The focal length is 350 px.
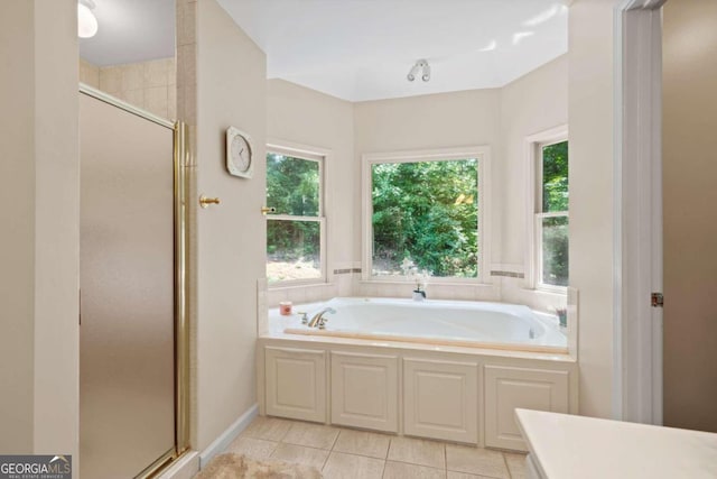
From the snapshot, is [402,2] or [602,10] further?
[402,2]

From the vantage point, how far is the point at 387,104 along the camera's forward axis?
11.5 feet

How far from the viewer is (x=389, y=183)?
358 cm

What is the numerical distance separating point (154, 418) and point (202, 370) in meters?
0.27

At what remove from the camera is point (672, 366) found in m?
1.45

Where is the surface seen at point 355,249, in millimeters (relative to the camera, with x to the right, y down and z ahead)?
(-29, 105, 3604)

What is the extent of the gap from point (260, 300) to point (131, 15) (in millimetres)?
1800

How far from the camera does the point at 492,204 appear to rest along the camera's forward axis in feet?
10.7

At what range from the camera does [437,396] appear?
6.29 ft

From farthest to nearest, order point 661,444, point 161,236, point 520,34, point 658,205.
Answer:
1. point 520,34
2. point 161,236
3. point 658,205
4. point 661,444

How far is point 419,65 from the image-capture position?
2.98 m

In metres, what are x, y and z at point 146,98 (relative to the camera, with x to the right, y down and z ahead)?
(-1.38, -0.92, 2.26)

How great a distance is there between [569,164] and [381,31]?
1364 mm

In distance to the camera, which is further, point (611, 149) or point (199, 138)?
point (199, 138)

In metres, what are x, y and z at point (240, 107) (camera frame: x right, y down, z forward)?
(-0.70, -0.78, 2.05)

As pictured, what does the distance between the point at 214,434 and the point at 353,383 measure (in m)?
0.78

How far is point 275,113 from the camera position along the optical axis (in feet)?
10.2

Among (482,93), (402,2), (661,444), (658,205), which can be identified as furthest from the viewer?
(482,93)

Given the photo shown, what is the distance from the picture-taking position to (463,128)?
3.33m

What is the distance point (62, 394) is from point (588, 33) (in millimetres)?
2449

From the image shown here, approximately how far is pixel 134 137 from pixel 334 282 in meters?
2.30

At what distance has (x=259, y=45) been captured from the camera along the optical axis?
7.39ft

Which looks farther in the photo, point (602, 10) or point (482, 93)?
point (482, 93)
